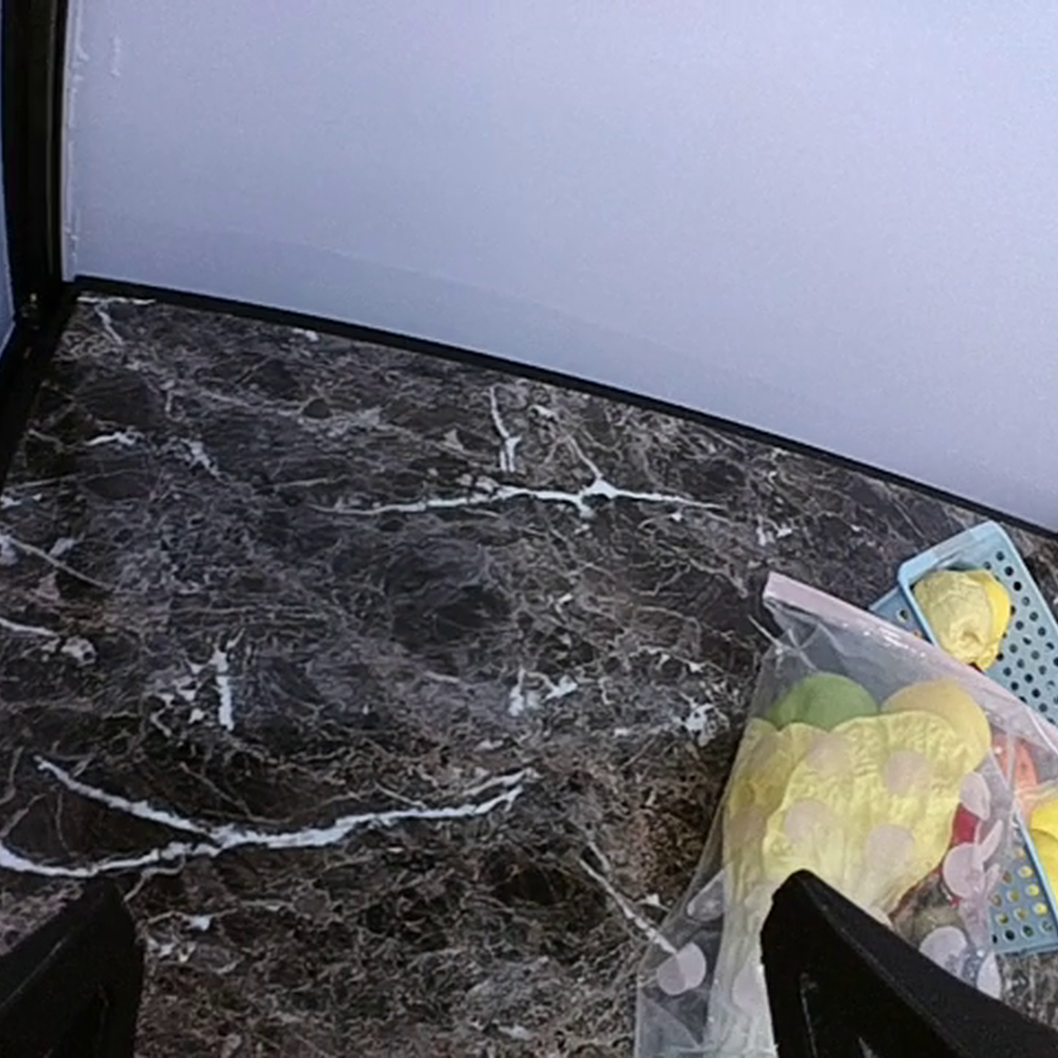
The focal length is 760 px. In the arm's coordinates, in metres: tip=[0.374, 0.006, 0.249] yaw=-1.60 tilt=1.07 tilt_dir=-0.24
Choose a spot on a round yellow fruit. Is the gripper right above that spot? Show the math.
Round yellow fruit: pixel (944, 699)
Going straight down, the gripper lands at: (259, 968)
Error right in the picture ≈ 0.325 m
Error up in the picture ≈ 0.107 m
Picture right, in the arm's axes = (cos(yaw), sin(yaw)) = (cos(-1.60), sin(-1.60)) = (-0.029, -1.000)
Picture up, in the arm's axes = (-sin(yaw), cos(yaw)) = (1.000, -0.029)
Move = error right × picture right + error up × picture up = 0.325 × (-0.029, -1.000) + 0.107 × (1.000, -0.029) = (0.098, -0.328) m
Goal = tip + move = (0.374, 0.006) + (0.098, -0.328) = (0.472, -0.322) m
Distance to move = √(0.098² + (-0.328)²) = 0.342 m
Lined up (within 0.02 m)? 0.342 ≥ 0.02, so no
